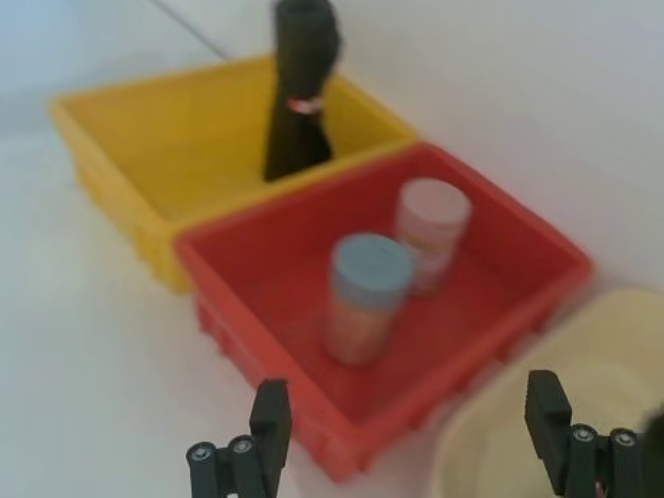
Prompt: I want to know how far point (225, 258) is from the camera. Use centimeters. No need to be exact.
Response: Maybe 39 centimeters.

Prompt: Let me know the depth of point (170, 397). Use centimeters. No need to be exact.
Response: I'd estimate 36 centimeters.

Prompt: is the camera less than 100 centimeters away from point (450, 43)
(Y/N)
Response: Y

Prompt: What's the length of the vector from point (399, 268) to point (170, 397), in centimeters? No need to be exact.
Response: Approximately 16 centimeters.

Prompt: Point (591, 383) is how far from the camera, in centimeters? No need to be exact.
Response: Its depth is about 40 centimeters.

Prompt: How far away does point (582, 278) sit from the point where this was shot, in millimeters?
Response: Looks like 385 millimeters.

